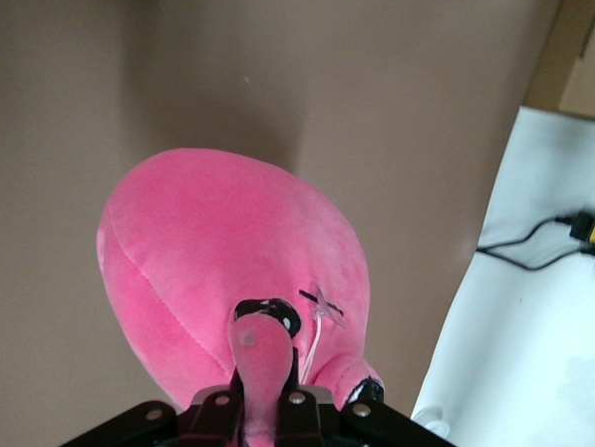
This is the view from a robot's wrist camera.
### So is point <21, 119> further from the camera than 20 cm, would you say?
yes

### Could you check which is nearer to the camera, point <367, 184> or point <154, 130>?
point <154, 130>

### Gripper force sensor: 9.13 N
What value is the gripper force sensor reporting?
9.13 N

### Estimate depth: point <117, 367>.
50.7 cm

### Pick the nearer of the toy located at <213, 247> and point <59, 135>.
the toy located at <213, 247>

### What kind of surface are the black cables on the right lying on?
A plain white surface

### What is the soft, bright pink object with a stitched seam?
It is a pink plush toy.

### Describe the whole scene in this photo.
A pink plush toy with black, white-spotted details is at the black gripper in front of a plain brownish-grey surface. To the right is a white surface with black cables on it, and part of a brown cardboard-like box shows in the top right corner.

